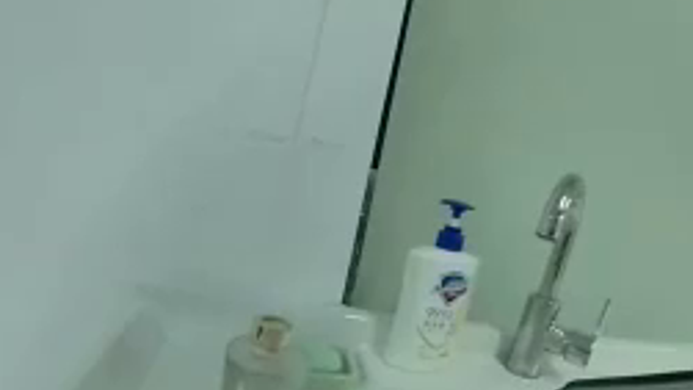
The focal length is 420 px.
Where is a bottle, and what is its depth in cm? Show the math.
Pixel: (437, 275)
Edge pixels: (416, 368), (458, 199)
Size in the image = sqrt((458 - 416)^2 + (368 - 199)^2) = 174 px
Physical size ≈ 19.8 cm
Distance = focal length * physical size / size in the image = 420 * 19.8 / 174 = 47.8 cm
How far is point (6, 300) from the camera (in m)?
0.461
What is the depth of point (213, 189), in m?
0.481
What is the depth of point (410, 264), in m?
0.458
